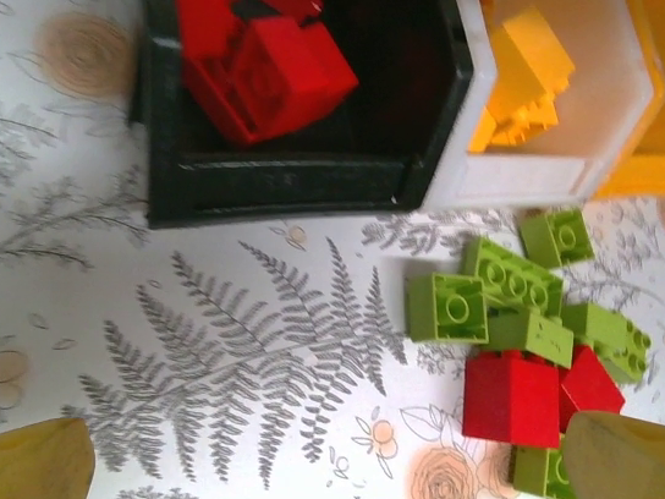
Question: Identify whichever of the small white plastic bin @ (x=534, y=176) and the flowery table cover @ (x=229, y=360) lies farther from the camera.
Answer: The small white plastic bin

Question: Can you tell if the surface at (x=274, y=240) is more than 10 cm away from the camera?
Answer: Yep

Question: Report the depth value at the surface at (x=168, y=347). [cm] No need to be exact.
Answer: 19 cm

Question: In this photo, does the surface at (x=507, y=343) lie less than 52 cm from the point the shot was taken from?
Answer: Yep

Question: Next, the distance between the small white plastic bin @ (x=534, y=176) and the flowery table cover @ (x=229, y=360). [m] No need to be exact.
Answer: 0.18 m

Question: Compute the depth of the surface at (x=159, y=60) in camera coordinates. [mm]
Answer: 134 mm

